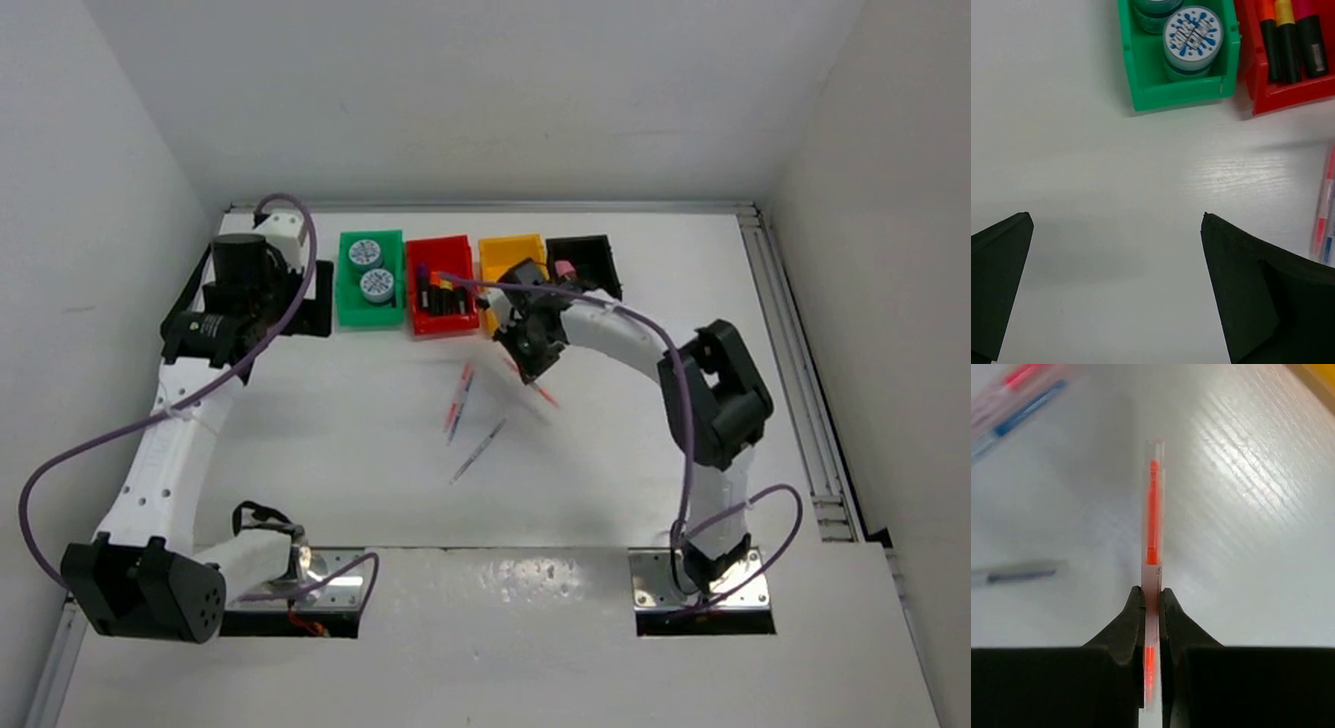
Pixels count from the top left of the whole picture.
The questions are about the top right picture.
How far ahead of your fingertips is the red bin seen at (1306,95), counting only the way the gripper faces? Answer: Approx. 211 millimetres.
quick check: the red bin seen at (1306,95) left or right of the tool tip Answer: It's right for the red bin seen at (1306,95).
